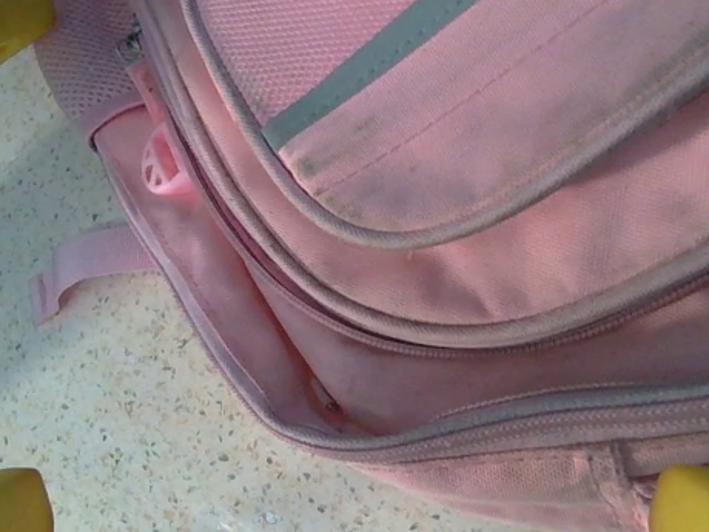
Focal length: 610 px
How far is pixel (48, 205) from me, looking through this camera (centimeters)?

I'd estimate 31.3 cm.

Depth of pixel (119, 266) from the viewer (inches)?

Around 11.1 in.

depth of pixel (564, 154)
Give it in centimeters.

It's roughly 13.1 cm from the lens.

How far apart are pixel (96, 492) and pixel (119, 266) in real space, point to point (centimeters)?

The distance is about 10.1 cm.

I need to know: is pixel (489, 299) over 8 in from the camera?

No

